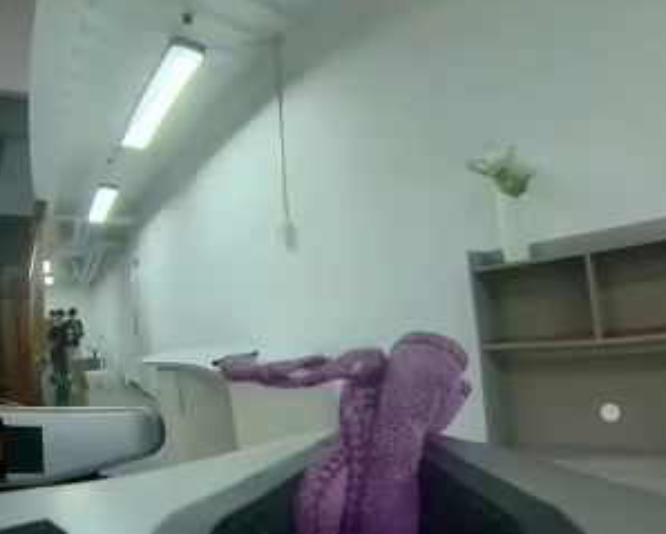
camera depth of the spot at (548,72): 31.6in
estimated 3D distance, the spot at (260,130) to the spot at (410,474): 82.9in
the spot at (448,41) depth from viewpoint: 41.3in
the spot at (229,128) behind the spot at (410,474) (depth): 85.2in
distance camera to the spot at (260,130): 76.6in
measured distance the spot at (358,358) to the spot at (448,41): 52.7in
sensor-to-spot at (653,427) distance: 23.2in
